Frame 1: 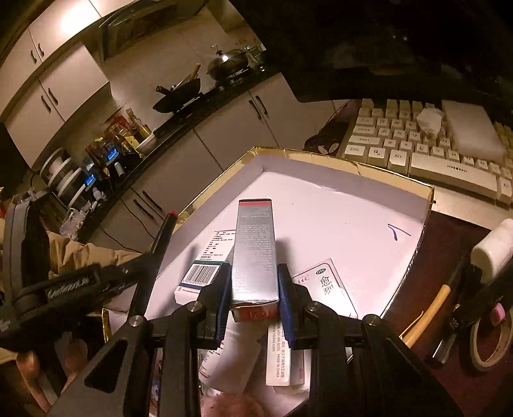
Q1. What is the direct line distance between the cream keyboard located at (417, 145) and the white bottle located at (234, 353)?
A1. About 0.240 m.

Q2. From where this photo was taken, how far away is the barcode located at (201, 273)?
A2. About 0.147 m.

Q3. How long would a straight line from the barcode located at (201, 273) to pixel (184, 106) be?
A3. About 1.185 m.

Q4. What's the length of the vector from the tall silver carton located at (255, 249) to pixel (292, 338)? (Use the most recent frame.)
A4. About 0.063 m.

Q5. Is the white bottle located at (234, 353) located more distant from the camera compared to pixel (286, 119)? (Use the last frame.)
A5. Nope.

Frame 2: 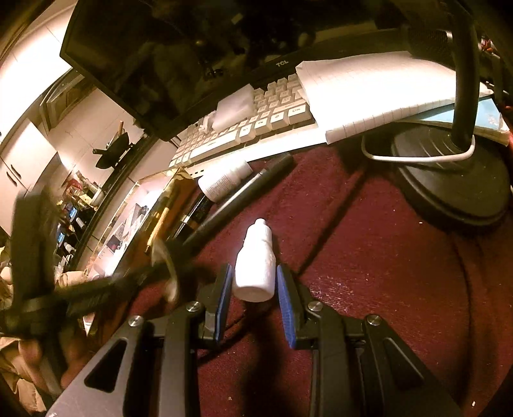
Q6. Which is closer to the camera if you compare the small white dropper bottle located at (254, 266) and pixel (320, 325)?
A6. Pixel (320, 325).

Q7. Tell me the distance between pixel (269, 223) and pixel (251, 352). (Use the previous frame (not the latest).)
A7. About 0.087 m.

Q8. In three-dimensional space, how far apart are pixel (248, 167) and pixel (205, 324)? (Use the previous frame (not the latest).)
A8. About 0.222 m.

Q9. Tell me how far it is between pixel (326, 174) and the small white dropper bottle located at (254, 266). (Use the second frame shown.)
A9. About 0.098 m.

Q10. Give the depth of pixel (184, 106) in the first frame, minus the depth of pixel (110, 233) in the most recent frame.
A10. 0.656 m.

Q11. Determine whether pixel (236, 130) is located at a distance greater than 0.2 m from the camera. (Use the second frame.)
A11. Yep.

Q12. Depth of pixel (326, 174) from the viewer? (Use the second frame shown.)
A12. About 0.155 m.

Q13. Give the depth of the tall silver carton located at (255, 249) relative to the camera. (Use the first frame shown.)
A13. About 0.119 m.

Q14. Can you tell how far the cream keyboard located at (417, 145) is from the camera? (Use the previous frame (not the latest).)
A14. About 0.138 m.

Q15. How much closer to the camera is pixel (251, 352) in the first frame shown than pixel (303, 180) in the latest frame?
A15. 0.063 m.

